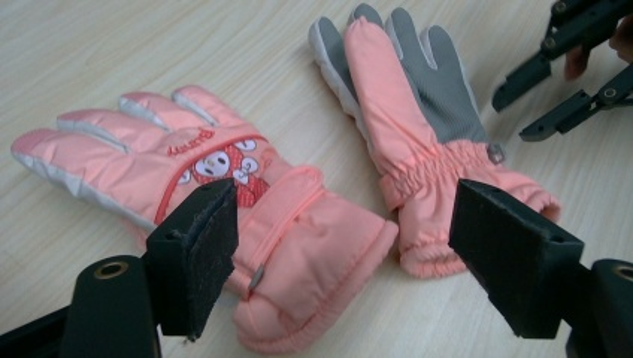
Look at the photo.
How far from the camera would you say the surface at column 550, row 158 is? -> 247 millimeters
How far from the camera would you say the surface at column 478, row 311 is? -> 193 millimeters
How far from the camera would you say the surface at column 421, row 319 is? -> 188 millimeters
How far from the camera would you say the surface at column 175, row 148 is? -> 176 millimeters
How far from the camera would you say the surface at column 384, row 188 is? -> 202 millimeters
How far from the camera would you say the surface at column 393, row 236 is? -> 172 millimeters
